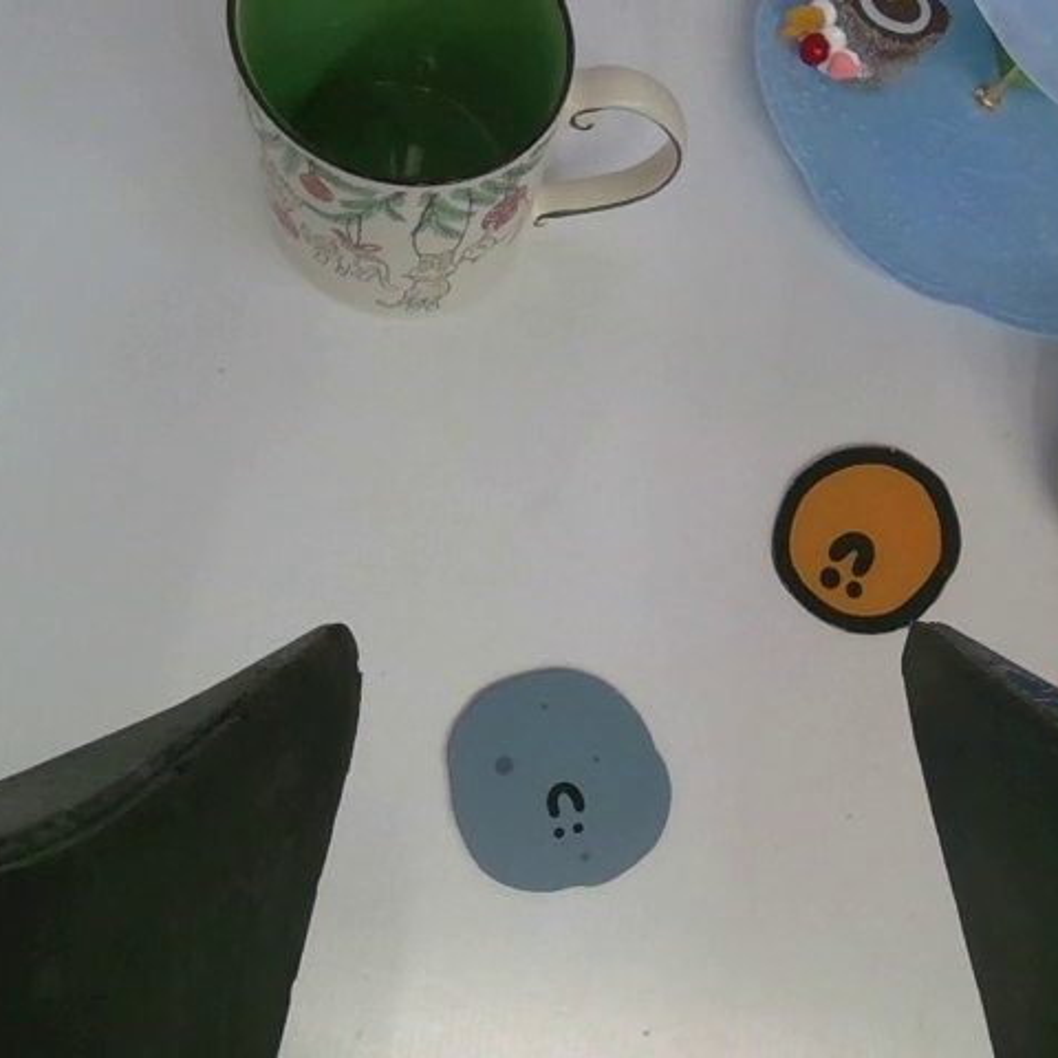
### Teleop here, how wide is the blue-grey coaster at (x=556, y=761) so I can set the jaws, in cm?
8.3 centimeters

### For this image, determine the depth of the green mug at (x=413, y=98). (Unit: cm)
38.3 centimeters

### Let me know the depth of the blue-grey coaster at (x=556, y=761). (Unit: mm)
367 millimeters

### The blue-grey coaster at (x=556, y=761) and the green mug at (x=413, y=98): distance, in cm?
27.2 centimeters

